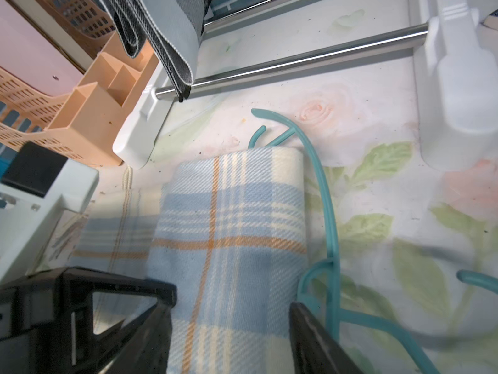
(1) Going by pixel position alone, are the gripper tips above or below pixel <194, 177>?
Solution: The gripper tips appear below pixel <194, 177> in the camera image.
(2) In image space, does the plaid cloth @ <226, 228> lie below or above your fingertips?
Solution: In the 2D image, the plaid cloth @ <226, 228> is above the fingertips.
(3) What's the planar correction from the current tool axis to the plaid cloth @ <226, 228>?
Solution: Shift 1mm to the right and 21mm down.
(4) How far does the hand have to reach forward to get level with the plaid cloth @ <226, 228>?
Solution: I'd say 89mm.
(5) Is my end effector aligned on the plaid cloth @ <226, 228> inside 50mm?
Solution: yes
